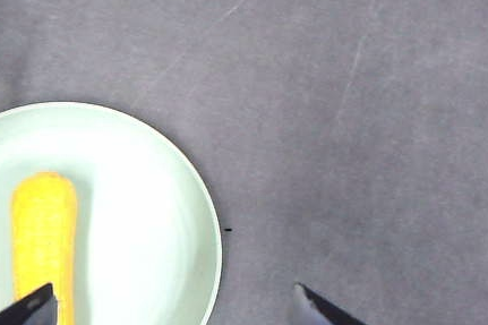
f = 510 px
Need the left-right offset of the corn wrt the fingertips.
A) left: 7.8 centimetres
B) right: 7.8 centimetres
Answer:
A) left: 7.8 centimetres
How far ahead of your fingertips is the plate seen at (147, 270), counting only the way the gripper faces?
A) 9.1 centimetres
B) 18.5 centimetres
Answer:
B) 18.5 centimetres
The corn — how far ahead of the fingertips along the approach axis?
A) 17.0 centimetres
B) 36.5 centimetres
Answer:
A) 17.0 centimetres
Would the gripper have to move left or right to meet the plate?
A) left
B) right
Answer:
A) left
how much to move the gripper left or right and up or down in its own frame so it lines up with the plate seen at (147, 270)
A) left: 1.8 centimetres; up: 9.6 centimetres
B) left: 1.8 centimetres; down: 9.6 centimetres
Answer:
B) left: 1.8 centimetres; down: 9.6 centimetres
